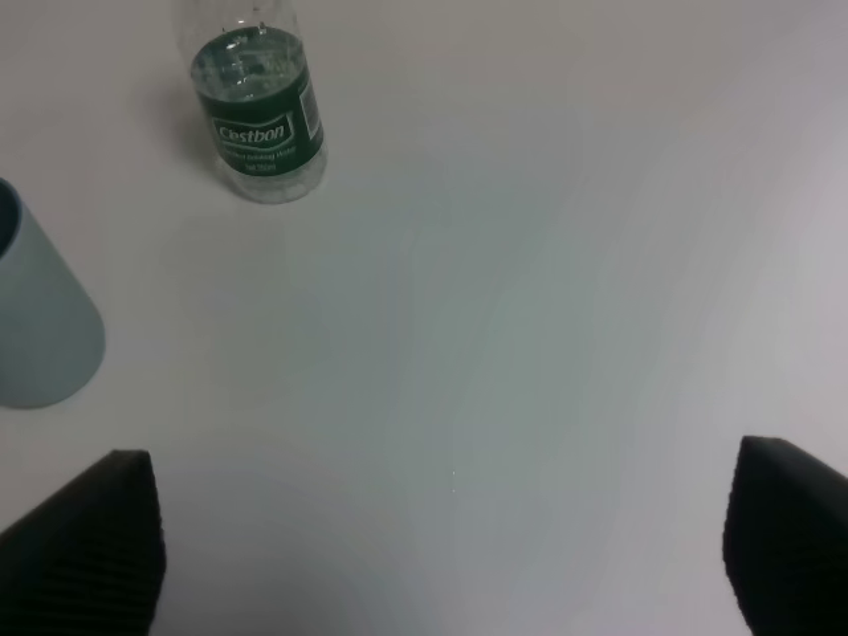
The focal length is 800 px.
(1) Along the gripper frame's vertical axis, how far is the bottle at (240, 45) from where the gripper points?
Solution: Up by 5.1cm.
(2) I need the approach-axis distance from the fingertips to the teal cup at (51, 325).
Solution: 21.4cm.
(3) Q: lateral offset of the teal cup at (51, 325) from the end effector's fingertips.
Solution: Left by 15.9cm.
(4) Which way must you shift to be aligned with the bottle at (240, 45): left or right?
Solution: Left.
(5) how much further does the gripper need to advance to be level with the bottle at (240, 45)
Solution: 28.5cm.
